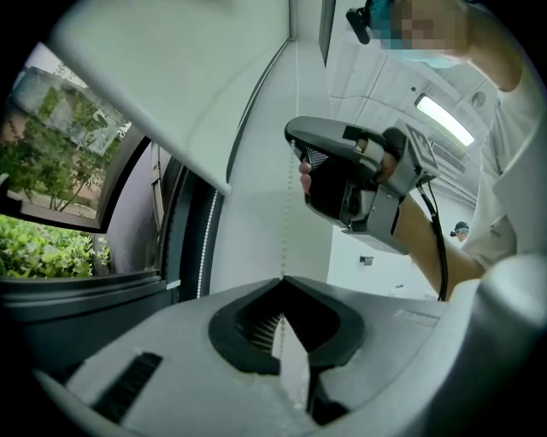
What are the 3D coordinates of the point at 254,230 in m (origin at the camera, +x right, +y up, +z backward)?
(-0.043, -0.027, -0.250)

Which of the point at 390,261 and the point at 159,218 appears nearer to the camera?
the point at 159,218

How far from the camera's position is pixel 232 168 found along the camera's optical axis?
27.8 cm

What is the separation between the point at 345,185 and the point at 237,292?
151mm

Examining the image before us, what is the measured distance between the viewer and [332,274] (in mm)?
1592

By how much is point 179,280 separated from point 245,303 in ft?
0.692

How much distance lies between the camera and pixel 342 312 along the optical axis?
2.05 inches

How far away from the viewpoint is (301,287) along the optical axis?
0.085m

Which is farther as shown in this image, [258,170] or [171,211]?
[258,170]

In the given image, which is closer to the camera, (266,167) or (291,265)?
(291,265)

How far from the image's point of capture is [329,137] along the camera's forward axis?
0.103 meters

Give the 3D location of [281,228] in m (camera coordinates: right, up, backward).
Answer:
(0.010, -0.022, -0.245)

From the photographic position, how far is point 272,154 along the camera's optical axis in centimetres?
27.5

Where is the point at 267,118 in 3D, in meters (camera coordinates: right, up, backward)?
(-0.025, 0.268, -0.297)

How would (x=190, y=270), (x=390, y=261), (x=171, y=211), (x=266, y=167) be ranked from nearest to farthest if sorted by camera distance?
(x=171, y=211), (x=190, y=270), (x=266, y=167), (x=390, y=261)

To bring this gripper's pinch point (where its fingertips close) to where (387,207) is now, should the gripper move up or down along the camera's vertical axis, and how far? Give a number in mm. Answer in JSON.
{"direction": "up", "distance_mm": 61}

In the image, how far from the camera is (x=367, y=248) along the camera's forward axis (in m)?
1.600

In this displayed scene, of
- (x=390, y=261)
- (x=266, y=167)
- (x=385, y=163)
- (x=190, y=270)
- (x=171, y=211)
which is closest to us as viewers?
(x=385, y=163)

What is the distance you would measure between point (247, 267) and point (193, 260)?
4.12 inches

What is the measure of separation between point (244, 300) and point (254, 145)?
1.022 ft

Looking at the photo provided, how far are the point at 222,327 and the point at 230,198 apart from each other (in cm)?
24.9

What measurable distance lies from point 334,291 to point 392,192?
97 millimetres

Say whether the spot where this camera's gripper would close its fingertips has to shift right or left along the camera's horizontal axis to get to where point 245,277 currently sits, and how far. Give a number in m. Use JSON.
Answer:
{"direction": "left", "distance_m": 0.068}

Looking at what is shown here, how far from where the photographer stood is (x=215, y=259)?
24.6 cm

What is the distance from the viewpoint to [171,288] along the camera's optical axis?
180 millimetres

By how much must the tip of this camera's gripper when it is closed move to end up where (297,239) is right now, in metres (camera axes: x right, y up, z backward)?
(0.033, 0.011, -0.128)

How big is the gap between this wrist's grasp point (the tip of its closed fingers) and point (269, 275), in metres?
0.136
